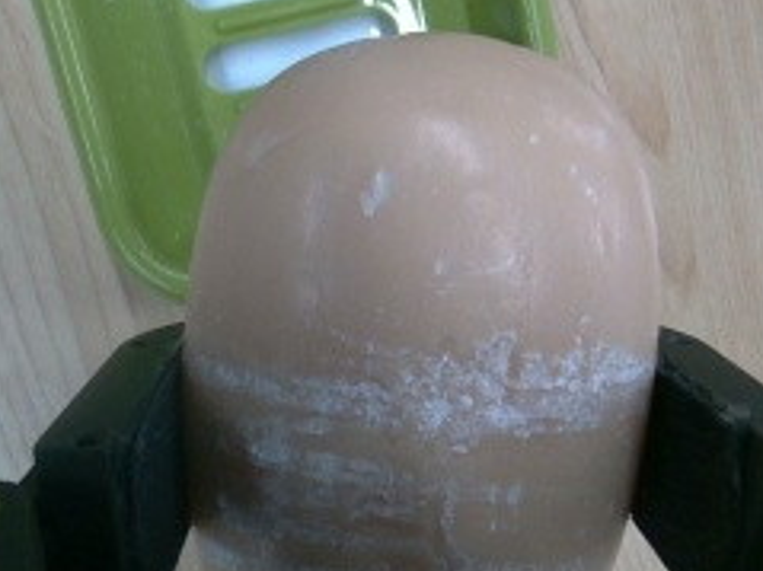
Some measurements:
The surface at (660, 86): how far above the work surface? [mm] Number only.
0
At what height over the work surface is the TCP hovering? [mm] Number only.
61
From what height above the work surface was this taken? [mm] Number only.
169
